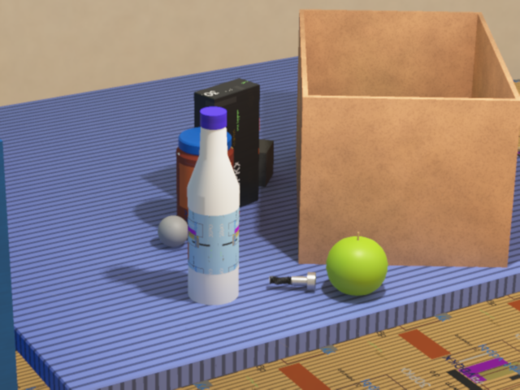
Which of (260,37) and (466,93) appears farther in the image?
(260,37)

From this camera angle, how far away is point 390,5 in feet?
14.31

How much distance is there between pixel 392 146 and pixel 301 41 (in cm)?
25.5

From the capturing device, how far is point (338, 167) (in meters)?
1.76

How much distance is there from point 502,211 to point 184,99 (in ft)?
2.46

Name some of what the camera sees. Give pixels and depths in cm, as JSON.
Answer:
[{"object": "bottle", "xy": [213, 217], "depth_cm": 166.2}]

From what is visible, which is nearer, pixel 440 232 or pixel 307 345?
pixel 307 345

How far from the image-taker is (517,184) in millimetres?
2057

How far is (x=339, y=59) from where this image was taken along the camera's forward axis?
6.881ft

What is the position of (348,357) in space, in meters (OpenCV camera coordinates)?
(0.179, 0.329, 2.945)

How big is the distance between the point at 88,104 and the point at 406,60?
0.55 m

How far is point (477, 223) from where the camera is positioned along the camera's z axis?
1.79 meters

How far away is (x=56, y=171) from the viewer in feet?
6.83

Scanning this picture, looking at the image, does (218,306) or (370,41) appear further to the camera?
(370,41)

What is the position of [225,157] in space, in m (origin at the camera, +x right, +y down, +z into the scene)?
(-0.039, -0.043, 1.658)

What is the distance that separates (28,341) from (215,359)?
21.1 centimetres

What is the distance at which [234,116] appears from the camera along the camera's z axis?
1.91 metres

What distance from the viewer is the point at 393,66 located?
2.10 m
